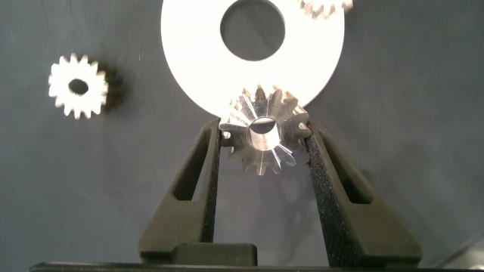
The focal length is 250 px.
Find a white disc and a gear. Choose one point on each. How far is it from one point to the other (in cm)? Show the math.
White disc: pixel (212, 74), depth ~ 19.1 cm
Gear: pixel (85, 102), depth ~ 17.4 cm
Gap in the image plane ~ 9.3 cm
Depth gap = 19.1 - 17.4 = 1.7 cm
Straight-line distance = sqrt(gap in the image plane**2 + depth gap**2) = sqrt(9.3**2 + 1.7**2) = 9.5 cm
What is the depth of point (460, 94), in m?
0.204
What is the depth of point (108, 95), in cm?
18.0
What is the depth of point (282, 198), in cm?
22.0
